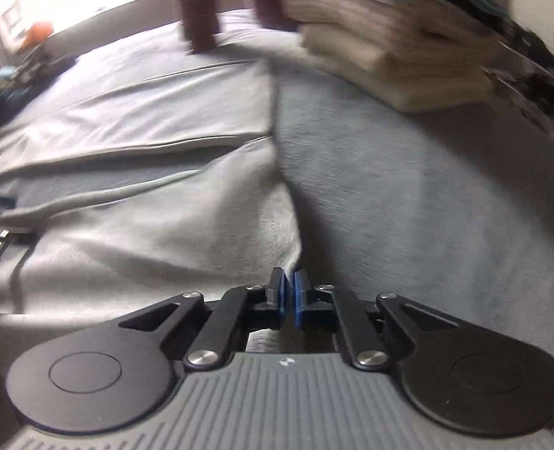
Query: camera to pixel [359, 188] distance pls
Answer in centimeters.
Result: It's about 24.7 centimeters away.
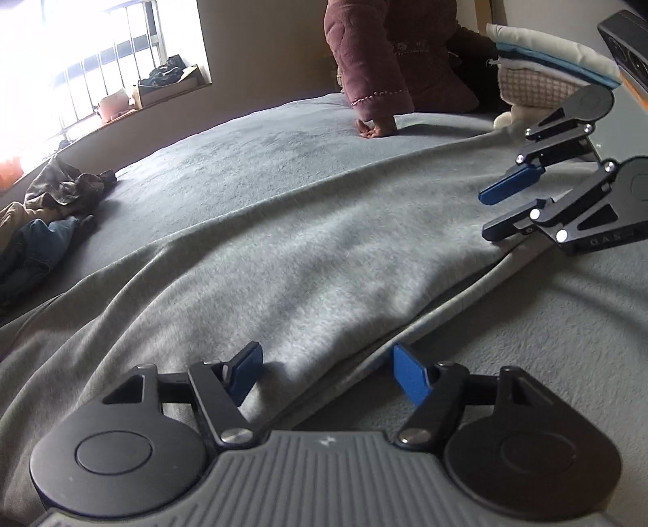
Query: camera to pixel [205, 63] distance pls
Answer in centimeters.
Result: It's about 118.6 centimeters away.
